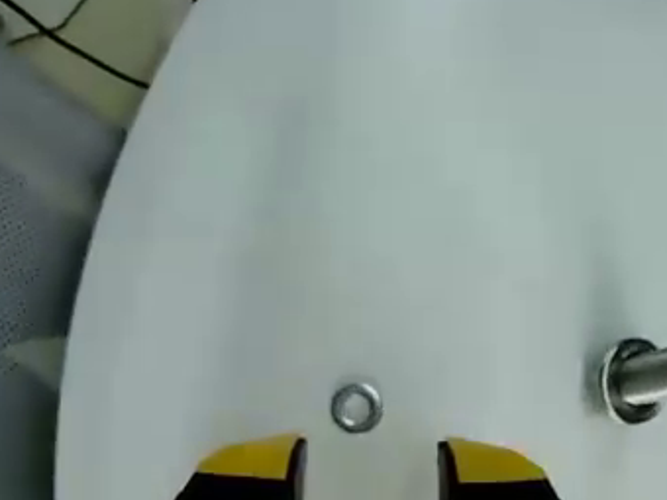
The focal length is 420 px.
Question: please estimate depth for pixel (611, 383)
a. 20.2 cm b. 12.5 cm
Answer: b

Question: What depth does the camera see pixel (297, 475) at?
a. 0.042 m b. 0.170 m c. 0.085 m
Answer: c

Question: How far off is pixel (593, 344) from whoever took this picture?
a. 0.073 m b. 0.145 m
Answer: b

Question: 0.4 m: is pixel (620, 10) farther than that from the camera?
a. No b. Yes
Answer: a

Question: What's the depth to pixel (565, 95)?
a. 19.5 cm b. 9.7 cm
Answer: a

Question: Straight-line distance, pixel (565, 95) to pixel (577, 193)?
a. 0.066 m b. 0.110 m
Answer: a

